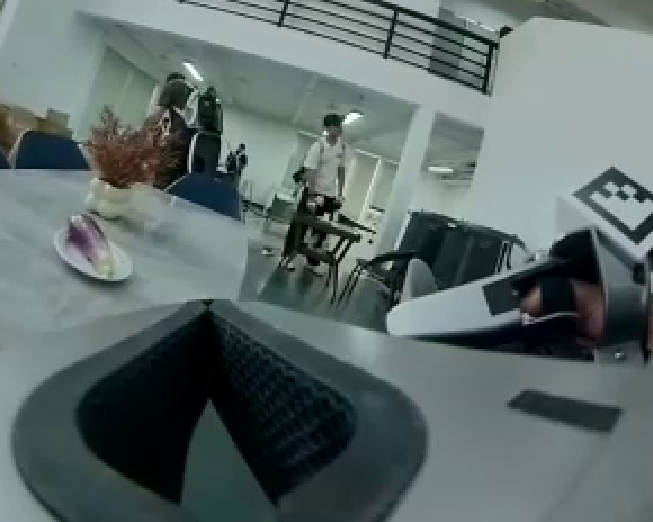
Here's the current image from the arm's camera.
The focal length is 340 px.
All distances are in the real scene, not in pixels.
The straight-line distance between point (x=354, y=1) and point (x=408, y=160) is 2.34 m.
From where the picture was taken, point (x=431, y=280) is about 1.81 m away.
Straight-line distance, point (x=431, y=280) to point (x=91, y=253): 1.61 m.
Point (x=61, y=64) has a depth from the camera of 3.32 m.
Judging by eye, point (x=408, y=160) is 4.61 m from the camera.
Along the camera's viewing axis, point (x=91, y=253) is 0.47 m out.
